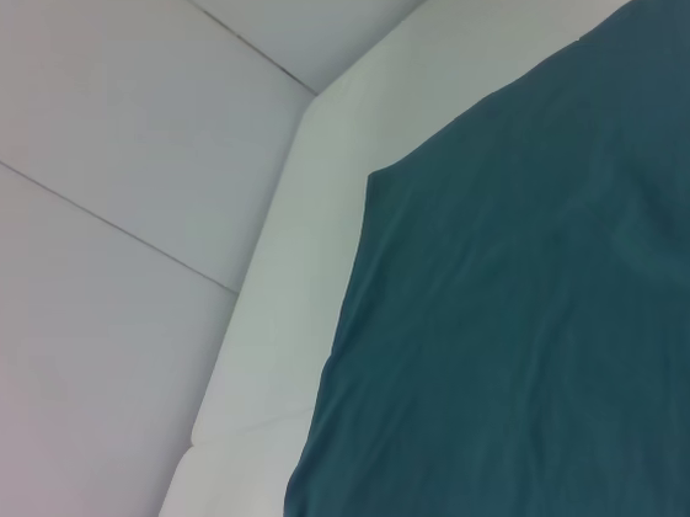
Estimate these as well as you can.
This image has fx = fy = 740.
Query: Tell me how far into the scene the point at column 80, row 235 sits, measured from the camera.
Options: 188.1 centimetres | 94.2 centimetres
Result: 94.2 centimetres
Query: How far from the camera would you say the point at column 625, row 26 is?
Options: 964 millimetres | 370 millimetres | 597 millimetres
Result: 597 millimetres
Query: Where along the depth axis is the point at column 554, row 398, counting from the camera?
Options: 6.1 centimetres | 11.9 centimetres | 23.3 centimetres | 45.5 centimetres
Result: 45.5 centimetres
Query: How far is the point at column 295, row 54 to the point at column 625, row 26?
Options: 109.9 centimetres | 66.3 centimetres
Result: 66.3 centimetres
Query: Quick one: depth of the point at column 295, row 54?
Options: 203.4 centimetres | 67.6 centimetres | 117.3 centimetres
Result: 117.3 centimetres
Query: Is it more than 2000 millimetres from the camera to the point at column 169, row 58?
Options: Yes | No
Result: No
